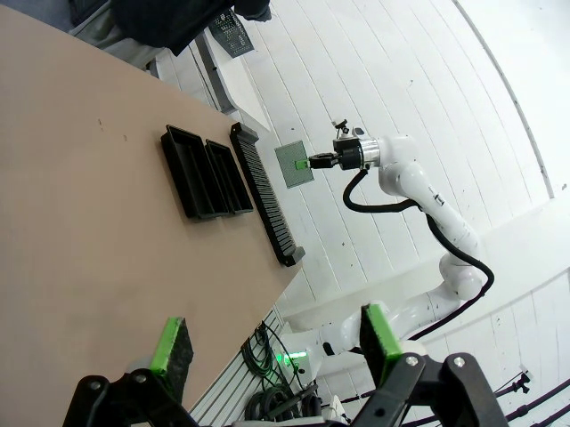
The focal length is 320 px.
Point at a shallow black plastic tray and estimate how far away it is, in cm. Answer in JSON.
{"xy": [236, 197], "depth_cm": 80.6}
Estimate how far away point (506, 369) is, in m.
1.87
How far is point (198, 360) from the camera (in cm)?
43.0
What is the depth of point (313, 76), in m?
2.12
